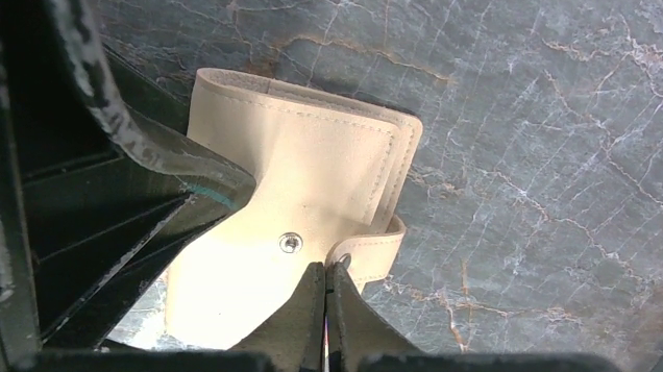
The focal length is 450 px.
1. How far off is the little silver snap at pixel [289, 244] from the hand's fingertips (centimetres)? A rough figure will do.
Approx. 2 centimetres
